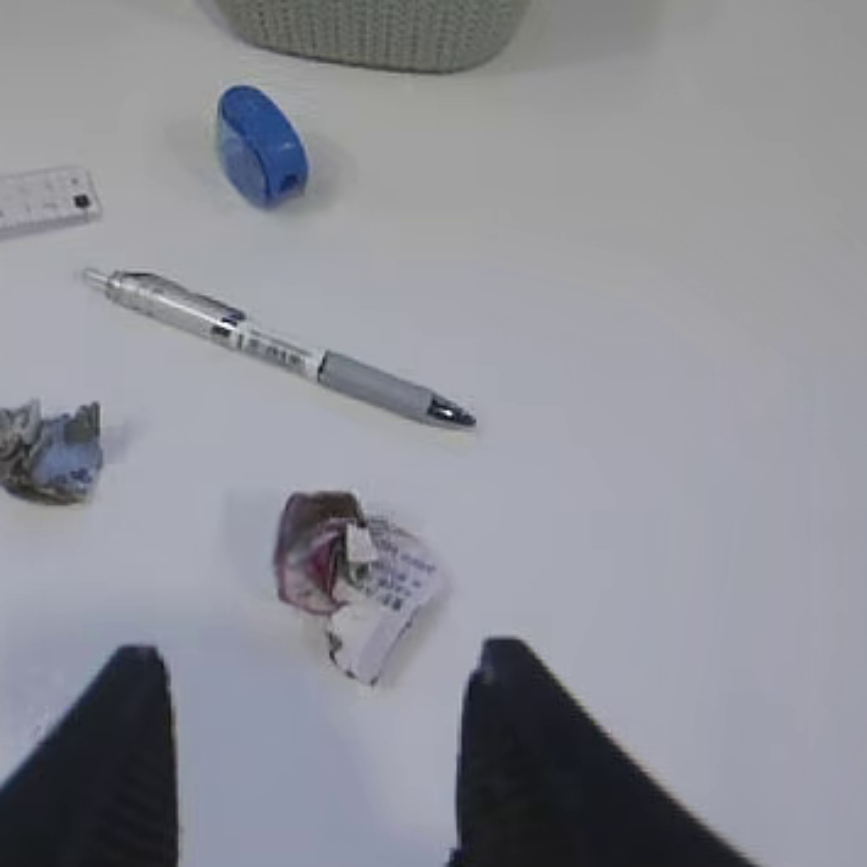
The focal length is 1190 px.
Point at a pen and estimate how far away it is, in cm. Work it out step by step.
Pixel: (147, 294)
Edge pixels: (85, 269), (475, 425)
Apparent size = √((475 − 85)² + (425 − 269)²) = 420 px
Physical size ≈ 15.1 cm
Distance from the camera = focal length × physical size ÷ apparent size = 1190 × 15.1 ÷ 420 = 42.8 cm
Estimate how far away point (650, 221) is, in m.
0.454
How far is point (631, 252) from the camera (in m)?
0.446
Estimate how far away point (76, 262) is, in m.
0.442
